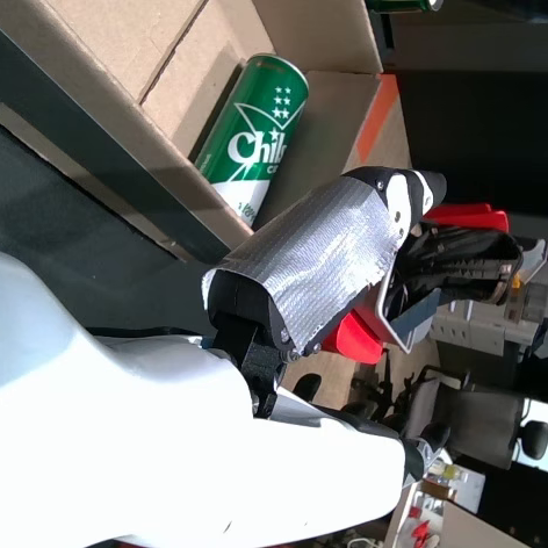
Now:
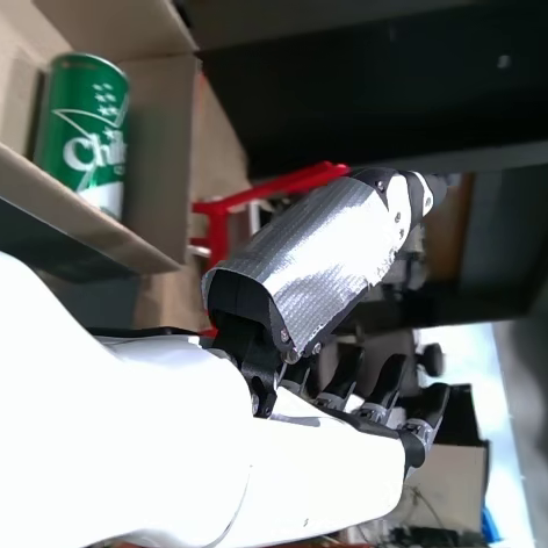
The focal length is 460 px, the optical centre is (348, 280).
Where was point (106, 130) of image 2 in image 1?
[272, 130]
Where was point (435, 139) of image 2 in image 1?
out of view
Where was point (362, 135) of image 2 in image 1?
[536, 185]
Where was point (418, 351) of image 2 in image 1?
[522, 423]
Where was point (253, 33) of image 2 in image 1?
[457, 62]
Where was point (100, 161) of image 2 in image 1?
[257, 158]
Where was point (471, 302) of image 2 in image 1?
out of view
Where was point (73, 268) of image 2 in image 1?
[202, 249]
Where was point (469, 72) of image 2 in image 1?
out of view
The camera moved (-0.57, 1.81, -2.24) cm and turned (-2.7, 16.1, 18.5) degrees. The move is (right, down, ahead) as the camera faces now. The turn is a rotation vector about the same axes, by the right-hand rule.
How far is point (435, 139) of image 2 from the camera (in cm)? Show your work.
Match in image 1: out of view, so can't triangulate
Estimated depth ≈ 285.7 cm
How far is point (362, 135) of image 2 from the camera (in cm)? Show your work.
Match in image 1: (536, 185)
Lens distortion: small
With the camera's turn undone = (536, 185) rotated by (2.7, -16.1, -18.5) degrees = (361, 137)
Parallax in y = 137 - 135 = 2 px, too small to triangulate
Estimated depth ≈ 288.1 cm
